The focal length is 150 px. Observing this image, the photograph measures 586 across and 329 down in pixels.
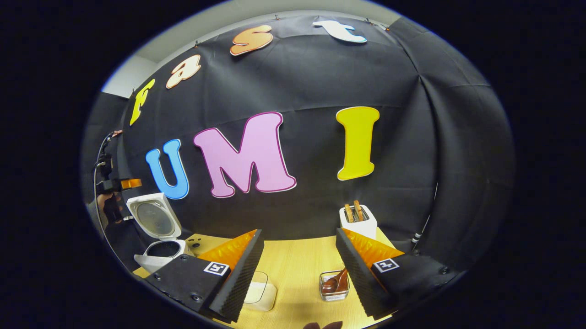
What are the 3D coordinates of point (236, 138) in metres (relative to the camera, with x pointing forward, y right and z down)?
(0.461, -0.195, -0.118)

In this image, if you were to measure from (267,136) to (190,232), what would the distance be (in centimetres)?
85.0

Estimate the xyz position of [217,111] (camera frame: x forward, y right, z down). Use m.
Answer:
(0.443, -0.278, -0.236)

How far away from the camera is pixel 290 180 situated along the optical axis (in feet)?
1.635

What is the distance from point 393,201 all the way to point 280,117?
0.596 m

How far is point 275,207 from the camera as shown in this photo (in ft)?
1.833

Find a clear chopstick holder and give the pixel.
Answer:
[333, 286]

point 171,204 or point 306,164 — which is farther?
point 171,204

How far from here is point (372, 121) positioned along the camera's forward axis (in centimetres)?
44.5

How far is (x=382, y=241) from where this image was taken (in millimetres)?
450

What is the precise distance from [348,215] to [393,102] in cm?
52.4

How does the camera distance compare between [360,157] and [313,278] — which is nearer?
[313,278]

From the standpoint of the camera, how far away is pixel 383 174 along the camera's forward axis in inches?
20.26

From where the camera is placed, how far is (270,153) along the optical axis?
470 millimetres

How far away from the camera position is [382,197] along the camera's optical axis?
1.762ft

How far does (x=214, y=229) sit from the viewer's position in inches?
24.28

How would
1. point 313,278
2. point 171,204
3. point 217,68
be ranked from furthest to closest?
point 171,204
point 217,68
point 313,278

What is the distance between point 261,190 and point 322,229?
1.120ft
